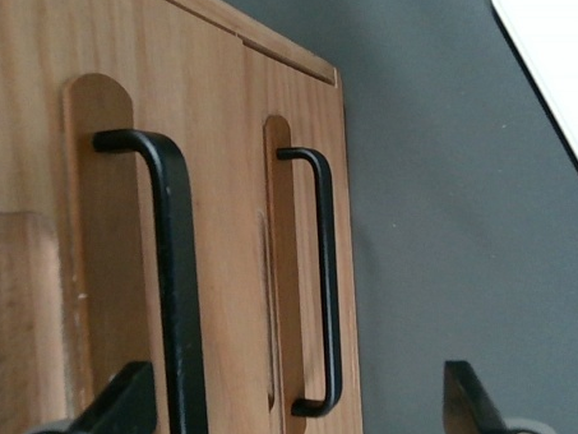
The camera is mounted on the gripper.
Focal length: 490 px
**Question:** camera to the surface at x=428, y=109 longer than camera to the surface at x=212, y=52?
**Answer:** Yes.

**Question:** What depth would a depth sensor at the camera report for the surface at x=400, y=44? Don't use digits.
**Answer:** Three hundred ninety-four millimetres.

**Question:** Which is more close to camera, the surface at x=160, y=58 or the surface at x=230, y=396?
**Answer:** The surface at x=160, y=58.

